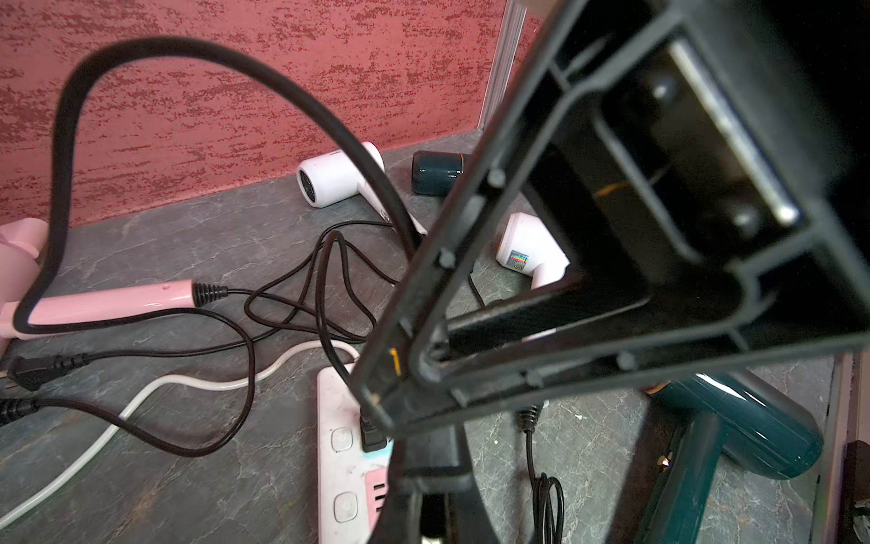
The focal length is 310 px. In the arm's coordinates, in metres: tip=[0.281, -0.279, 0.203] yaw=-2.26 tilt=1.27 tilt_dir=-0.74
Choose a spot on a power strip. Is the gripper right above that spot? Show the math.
Power strip: at (351, 471)
Spot straight below the gripper: (395, 538)
Gap right in the picture ≈ -0.037 m
Gap up in the picture ≈ 0.033 m
Picture right, in the arm's axes = (cos(yaw), sin(yaw)) = (cos(-2.26), sin(-2.26)) = (-0.636, -0.772)
Picture up, in the arm's axes = (-sin(yaw), cos(yaw)) = (0.772, -0.636)
Move = gap right * picture right + gap up * picture up = -0.037 * (-0.636, -0.772) + 0.033 * (0.772, -0.636) = (0.049, 0.008) m
Goal = tip + move = (0.281, -0.279) + (0.049, 0.008) = (0.330, -0.271) m
Distance to move = sqrt(0.049^2 + 0.008^2) = 0.050 m
Lined up (within 0.02 m)? 0.050 >= 0.02, so no
